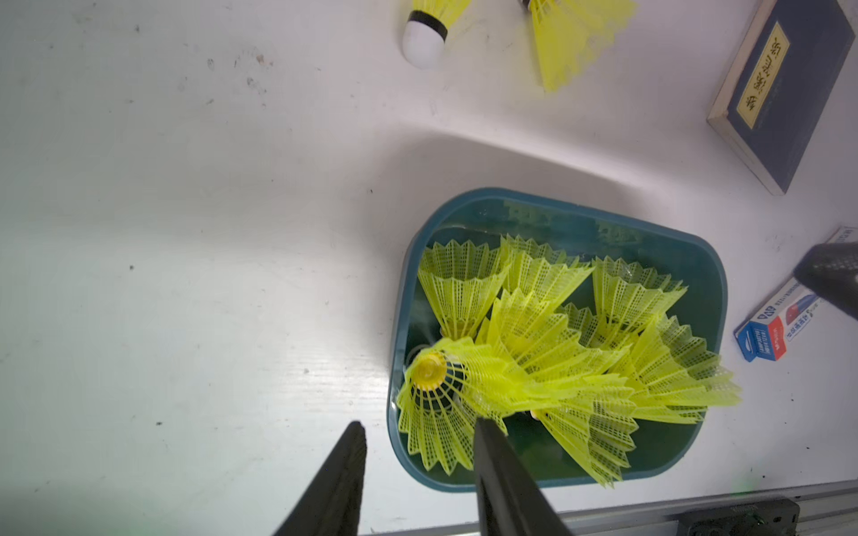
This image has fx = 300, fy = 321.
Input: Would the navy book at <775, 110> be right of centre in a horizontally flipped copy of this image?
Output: no
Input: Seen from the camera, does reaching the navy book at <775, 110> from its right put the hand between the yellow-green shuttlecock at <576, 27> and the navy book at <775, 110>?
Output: no
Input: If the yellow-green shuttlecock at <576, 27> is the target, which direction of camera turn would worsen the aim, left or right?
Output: left
